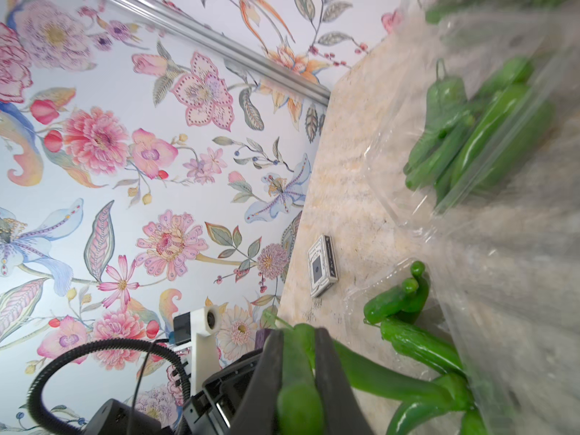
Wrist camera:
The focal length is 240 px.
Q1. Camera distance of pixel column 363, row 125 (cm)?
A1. ~44.0cm

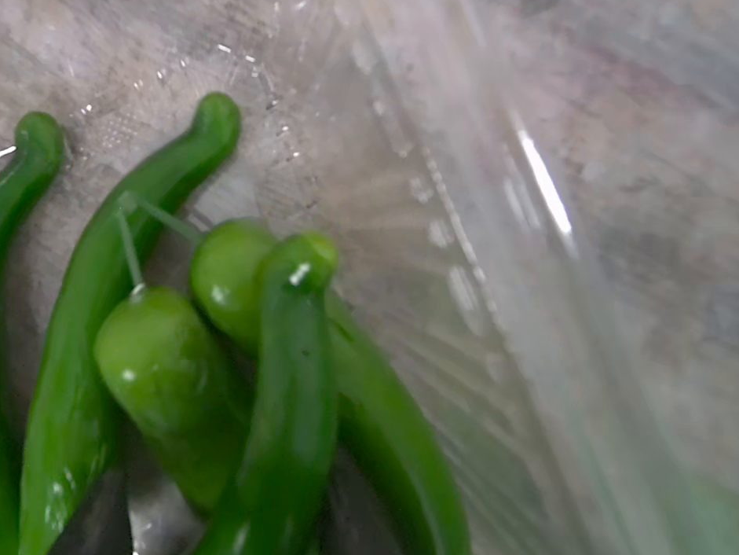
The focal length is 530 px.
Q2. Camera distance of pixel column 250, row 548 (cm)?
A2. ~8.0cm

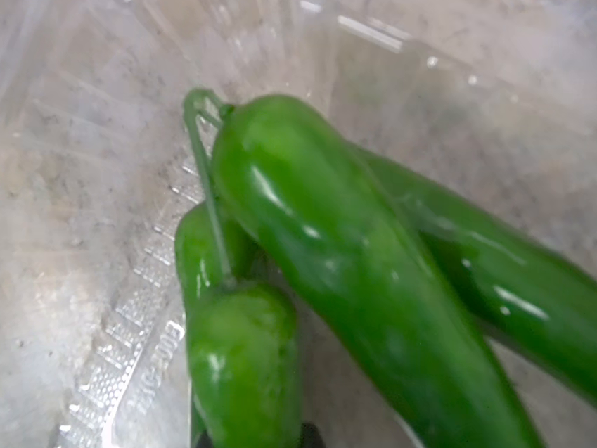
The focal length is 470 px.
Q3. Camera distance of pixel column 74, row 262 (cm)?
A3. ~12.4cm

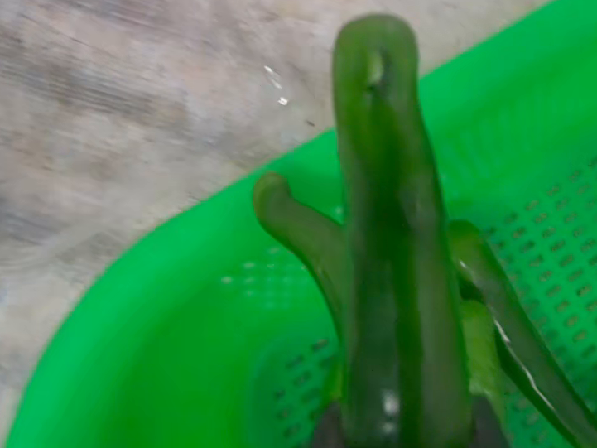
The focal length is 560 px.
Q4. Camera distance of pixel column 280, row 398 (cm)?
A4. ~23.6cm

